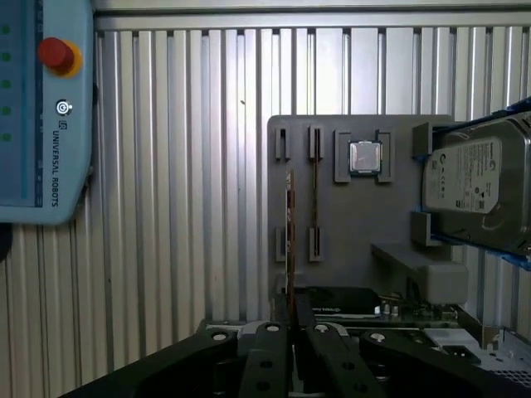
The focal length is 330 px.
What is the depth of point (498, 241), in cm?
24.6
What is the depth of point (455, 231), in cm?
30.1
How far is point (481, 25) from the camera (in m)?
0.36
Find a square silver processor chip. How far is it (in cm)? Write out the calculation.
Position in the image: (366, 152)
Edges: (365, 141), (365, 173)
Size in the image = 173 - 141 = 32 px
Physical size ≈ 3.5 cm
Depth = focal length * physical size / size in the image = 330 * 3.5 / 32 = 36.1 cm
